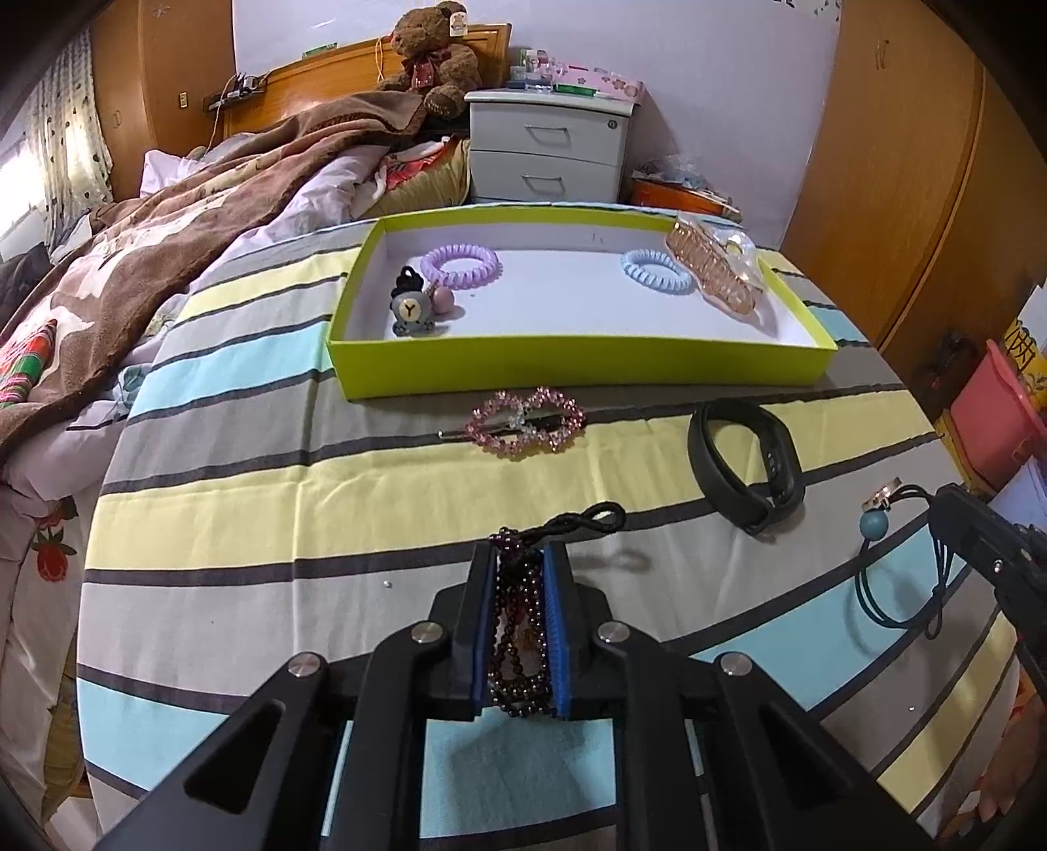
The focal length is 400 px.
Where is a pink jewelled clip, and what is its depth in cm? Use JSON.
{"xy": [554, 429], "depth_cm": 16.9}
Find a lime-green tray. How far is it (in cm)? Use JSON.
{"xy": [412, 364], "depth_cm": 16.2}
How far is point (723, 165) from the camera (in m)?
0.968
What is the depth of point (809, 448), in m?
0.174
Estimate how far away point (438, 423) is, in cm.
17.1
